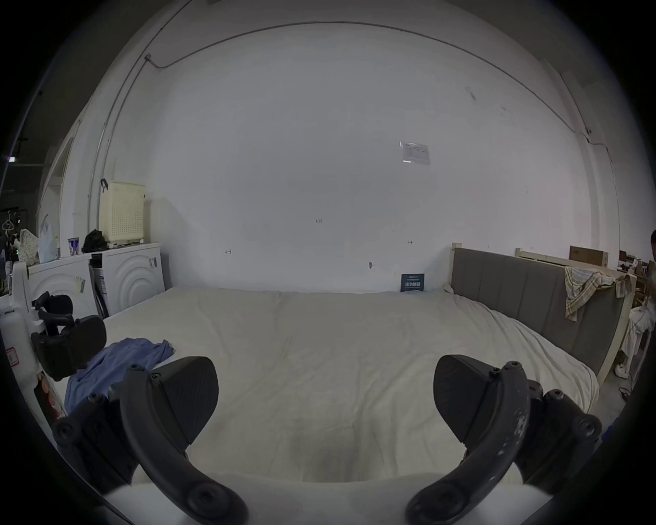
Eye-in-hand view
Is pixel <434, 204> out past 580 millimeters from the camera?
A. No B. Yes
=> B
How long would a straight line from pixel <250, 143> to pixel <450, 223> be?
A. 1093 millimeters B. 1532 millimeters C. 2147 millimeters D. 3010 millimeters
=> B
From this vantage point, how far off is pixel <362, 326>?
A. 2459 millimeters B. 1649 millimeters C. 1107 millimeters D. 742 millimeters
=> D
